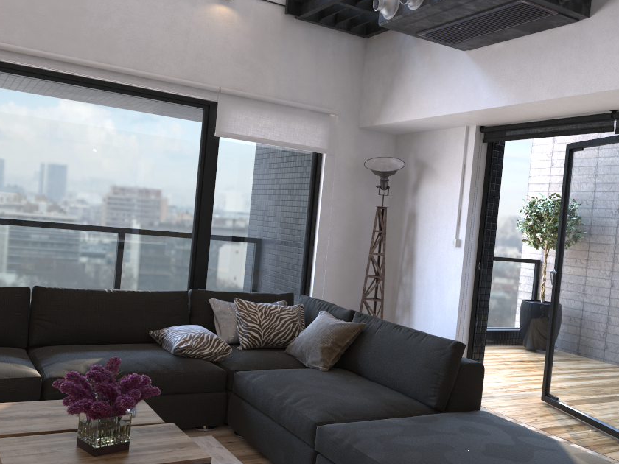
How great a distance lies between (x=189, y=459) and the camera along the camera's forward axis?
7.45 ft

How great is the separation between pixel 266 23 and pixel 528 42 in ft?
6.71

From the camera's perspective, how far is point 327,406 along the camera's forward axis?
3027 millimetres

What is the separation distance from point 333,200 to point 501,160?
4.51ft

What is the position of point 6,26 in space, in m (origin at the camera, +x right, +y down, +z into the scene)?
(-1.90, -1.28, 4.18)

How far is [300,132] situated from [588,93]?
233 cm

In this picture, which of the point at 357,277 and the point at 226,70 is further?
the point at 357,277

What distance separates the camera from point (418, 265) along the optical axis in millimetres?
5255

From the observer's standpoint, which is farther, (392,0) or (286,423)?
(392,0)

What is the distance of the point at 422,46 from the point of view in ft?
15.7

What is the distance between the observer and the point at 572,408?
475cm

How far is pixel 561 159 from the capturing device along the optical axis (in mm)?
7996

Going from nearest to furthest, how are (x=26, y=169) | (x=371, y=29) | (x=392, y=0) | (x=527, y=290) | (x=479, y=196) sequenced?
(x=392, y=0), (x=26, y=169), (x=479, y=196), (x=371, y=29), (x=527, y=290)

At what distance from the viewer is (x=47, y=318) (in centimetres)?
388

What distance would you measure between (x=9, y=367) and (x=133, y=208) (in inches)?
65.4

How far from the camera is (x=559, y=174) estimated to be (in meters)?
8.01

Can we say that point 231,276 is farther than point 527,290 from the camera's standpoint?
No

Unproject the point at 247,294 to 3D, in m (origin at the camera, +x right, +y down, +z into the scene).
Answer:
(-0.43, 0.43, 4.58)

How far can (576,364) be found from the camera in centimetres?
476

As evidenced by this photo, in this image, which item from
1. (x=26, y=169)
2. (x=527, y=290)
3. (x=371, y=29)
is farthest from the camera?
(x=527, y=290)

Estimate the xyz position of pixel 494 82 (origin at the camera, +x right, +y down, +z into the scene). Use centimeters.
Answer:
(117, -95, 411)

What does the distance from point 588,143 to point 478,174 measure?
34.0 inches

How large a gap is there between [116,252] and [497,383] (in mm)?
3400
